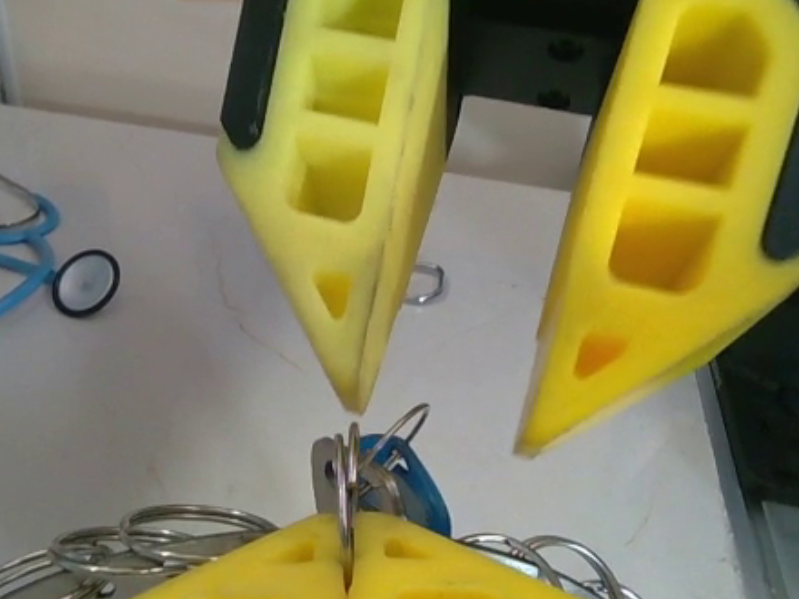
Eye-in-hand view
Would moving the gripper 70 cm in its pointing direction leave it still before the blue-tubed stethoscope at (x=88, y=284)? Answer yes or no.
no

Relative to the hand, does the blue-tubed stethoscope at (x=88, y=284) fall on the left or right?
left

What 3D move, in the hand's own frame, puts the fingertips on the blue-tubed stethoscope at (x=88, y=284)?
left 16.2 cm; down 12.1 cm; forward 33.6 cm

